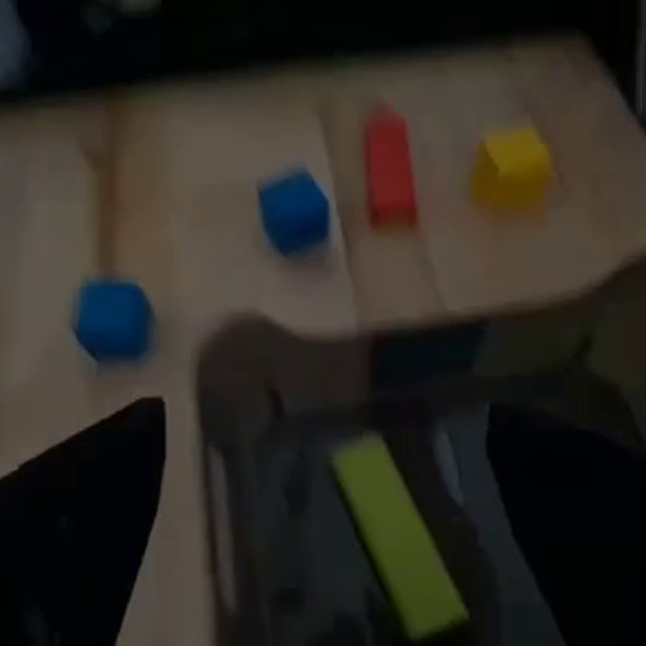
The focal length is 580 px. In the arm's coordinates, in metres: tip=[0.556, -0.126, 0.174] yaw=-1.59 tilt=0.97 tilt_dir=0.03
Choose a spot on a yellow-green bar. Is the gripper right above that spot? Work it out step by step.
Yellow-green bar: at (393, 541)
Going straight down, the gripper lands at: (335, 598)
Error right in the picture ≈ 0.024 m
Error up in the picture ≈ 0.015 m
Picture right, in the arm's axes = (cos(yaw), sin(yaw)) = (cos(-1.59), sin(-1.59)) = (-0.019, -1.000)
Picture up, in the arm's axes = (-sin(yaw), cos(yaw)) = (1.000, -0.019)
Move = error right * picture right + error up * picture up = 0.024 * (-0.019, -1.000) + 0.015 * (1.000, -0.019) = (0.015, -0.024) m
New position = tip + move = (0.556, -0.126) + (0.015, -0.024) = (0.571, -0.150) m
Length of the move = sqrt(0.015^2 + (-0.024)^2) = 0.028 m
Lined up (within 0.02 m)? 0.028 >= 0.02, so no
